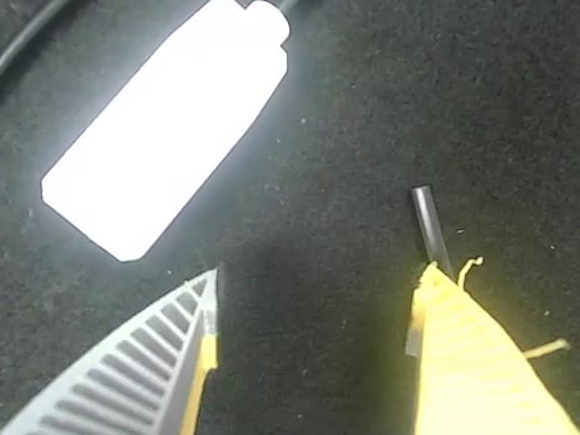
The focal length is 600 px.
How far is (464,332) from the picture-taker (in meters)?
0.109

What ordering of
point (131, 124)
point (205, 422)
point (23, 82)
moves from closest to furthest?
point (131, 124) → point (23, 82) → point (205, 422)

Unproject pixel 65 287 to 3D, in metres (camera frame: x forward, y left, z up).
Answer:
(0.135, 0.050, -0.016)

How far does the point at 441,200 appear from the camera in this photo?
5.77 inches

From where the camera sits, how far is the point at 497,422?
8.6 cm

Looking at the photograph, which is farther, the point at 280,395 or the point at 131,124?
the point at 280,395

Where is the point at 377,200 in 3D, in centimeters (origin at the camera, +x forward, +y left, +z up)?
(14.4, -2.1, 0.4)

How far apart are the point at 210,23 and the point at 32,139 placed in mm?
50

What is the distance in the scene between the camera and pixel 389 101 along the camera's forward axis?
5.49 inches

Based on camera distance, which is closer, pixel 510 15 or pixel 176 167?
pixel 176 167

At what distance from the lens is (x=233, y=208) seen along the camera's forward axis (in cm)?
13.8

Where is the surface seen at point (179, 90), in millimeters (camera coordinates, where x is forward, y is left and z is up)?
(102, 19, 22)

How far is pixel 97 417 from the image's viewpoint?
0.277 ft

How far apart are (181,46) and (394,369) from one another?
9.6 cm

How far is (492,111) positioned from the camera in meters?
0.145

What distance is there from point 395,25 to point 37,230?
9.2 centimetres

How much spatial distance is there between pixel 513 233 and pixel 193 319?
0.087 metres

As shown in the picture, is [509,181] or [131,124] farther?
[509,181]

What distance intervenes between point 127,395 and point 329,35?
0.087m

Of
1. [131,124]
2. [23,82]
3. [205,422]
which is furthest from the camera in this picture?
[205,422]

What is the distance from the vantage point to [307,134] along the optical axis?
0.138m

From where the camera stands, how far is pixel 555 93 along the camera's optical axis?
14.7 cm

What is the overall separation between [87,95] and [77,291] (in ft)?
0.143
